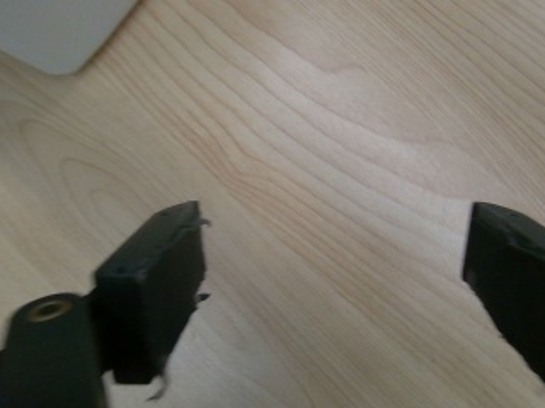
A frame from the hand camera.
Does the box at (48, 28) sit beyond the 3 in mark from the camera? Yes.
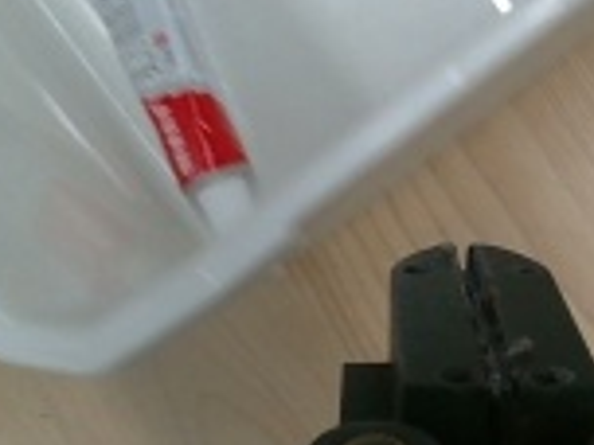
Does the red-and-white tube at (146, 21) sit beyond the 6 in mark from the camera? Yes.
